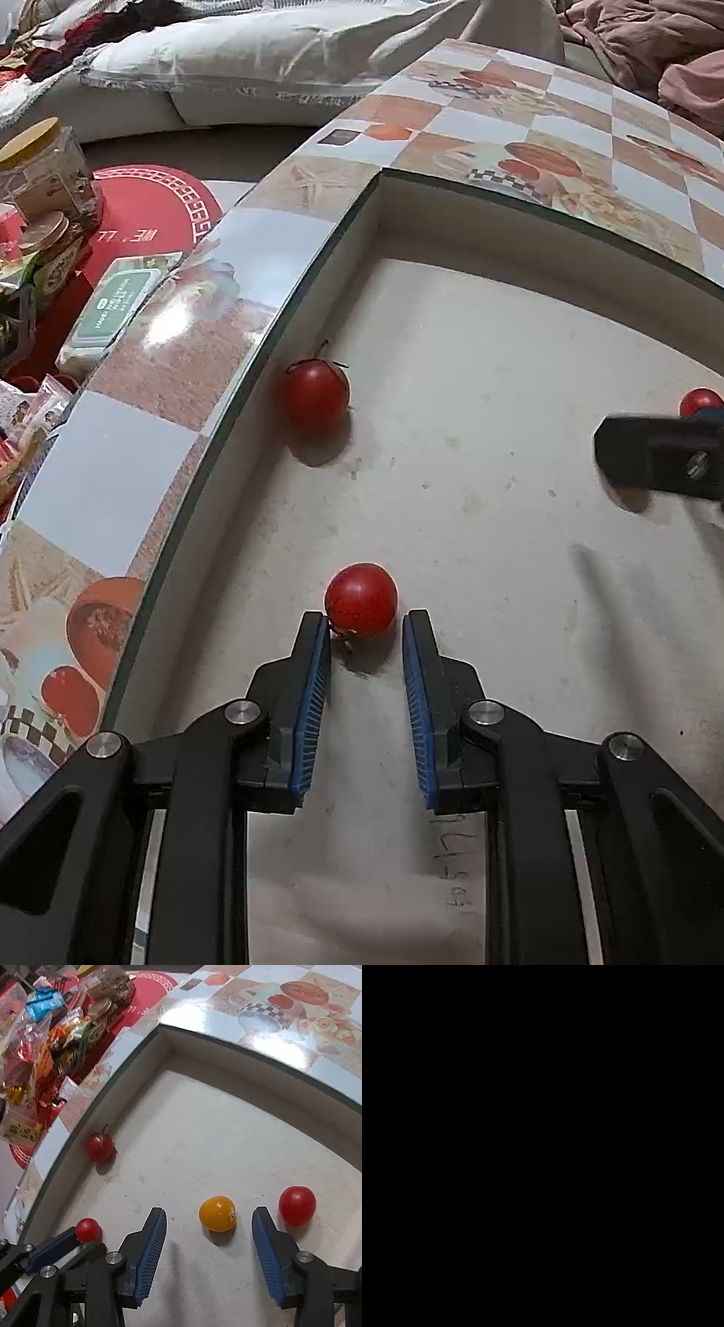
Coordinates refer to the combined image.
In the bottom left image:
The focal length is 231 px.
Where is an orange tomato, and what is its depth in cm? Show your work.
Position in the image: (218, 1212)
Edge pixels: (198, 1215), (235, 1213)
Size in pixels = √((235 − 198)² + (1215 − 1213)²) = 37 px
Physical size ≈ 2.2 cm
Distance from the camera = focal length × physical size ÷ size in pixels = 231 × 2.2 ÷ 37 = 13.7 cm
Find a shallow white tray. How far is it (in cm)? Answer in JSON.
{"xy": [289, 1140], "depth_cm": 14.7}
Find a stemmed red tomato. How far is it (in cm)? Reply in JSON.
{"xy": [100, 1146], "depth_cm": 16.5}
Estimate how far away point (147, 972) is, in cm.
60.5
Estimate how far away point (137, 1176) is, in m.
0.17
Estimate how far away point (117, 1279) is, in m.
0.07
